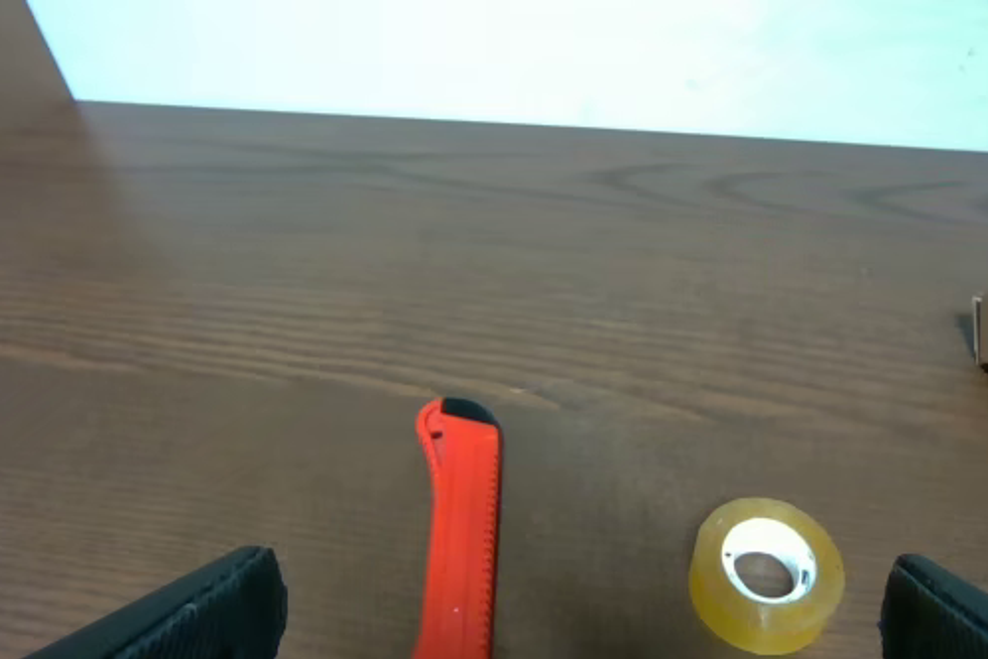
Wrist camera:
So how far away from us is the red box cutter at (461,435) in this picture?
28.1 centimeters
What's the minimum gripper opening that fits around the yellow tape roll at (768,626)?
5.3 centimeters
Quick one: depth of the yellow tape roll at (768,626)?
22.2 centimeters
